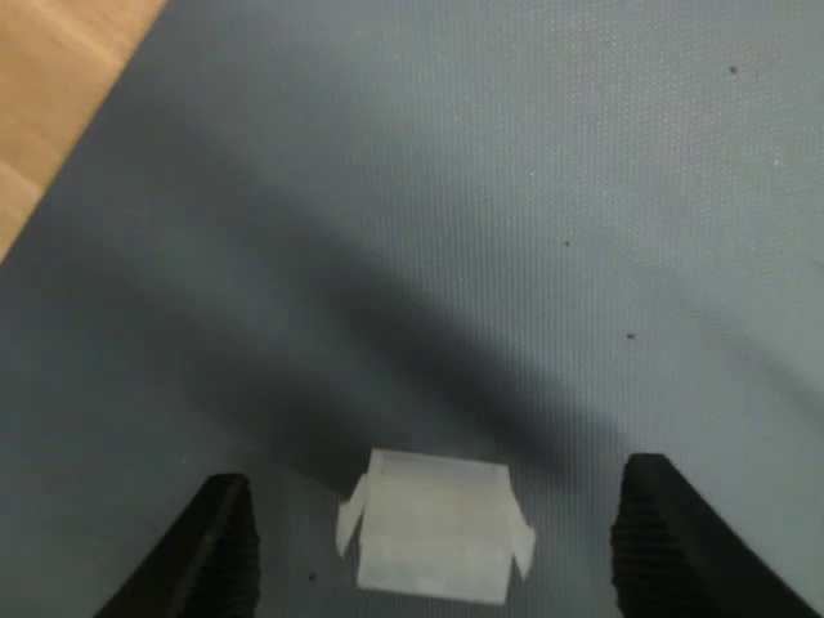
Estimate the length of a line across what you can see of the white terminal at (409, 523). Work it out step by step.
Real span ≈ 3.7 cm
Opposite edges: (337, 515), (535, 539)
Apparent span = √((535 - 337)² + (539 - 515)²) = 199 px
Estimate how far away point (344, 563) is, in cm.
15.1
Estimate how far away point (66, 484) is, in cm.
15.2
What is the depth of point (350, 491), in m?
0.148
